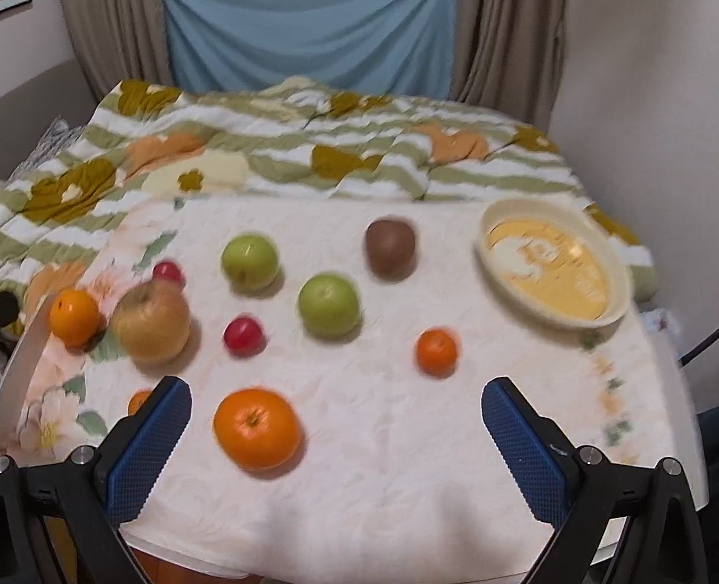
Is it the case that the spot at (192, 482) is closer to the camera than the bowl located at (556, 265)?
Yes
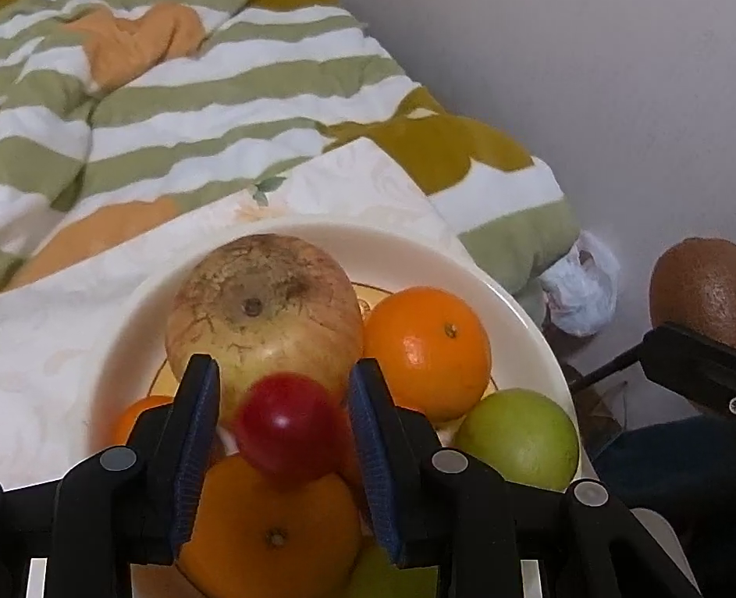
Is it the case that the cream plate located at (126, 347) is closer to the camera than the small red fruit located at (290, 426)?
No
